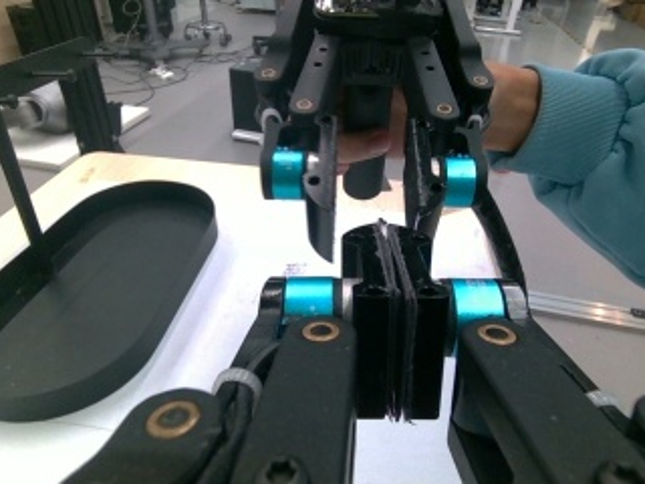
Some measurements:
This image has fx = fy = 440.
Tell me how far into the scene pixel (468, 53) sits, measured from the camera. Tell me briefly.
Pixel (468, 53) has a depth from the camera of 16.4 cm.
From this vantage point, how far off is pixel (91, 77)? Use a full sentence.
From where the picture was taken, pixel (91, 77) is about 165.0 cm away.
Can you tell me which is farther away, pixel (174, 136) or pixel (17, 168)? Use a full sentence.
Of pixel (174, 136) and pixel (17, 168), the more distant from the viewpoint is pixel (174, 136).
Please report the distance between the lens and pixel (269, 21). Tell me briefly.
The depth at pixel (269, 21) is 441.8 cm.
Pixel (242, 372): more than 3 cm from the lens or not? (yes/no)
yes
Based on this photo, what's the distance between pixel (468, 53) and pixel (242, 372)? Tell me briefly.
The distance of pixel (468, 53) from pixel (242, 372) is about 15.0 cm.
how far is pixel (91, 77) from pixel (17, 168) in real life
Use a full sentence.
The real-world distance between pixel (17, 168) and pixel (91, 77) is approximately 151.6 cm.
